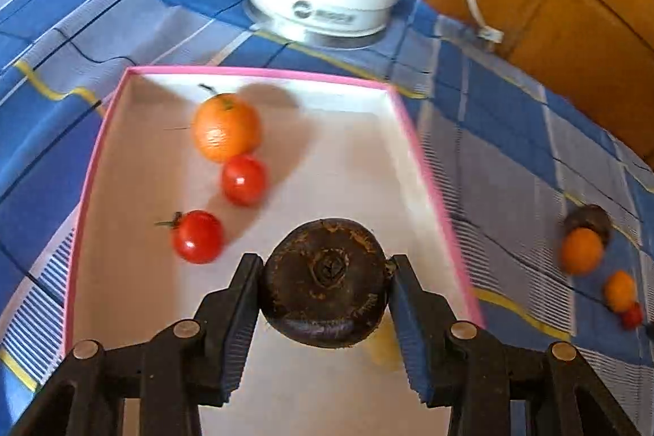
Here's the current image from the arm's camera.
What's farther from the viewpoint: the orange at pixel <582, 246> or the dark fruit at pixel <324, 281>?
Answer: orange
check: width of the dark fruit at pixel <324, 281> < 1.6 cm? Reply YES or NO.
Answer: NO
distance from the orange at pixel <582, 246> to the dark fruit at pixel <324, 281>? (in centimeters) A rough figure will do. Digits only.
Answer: 23
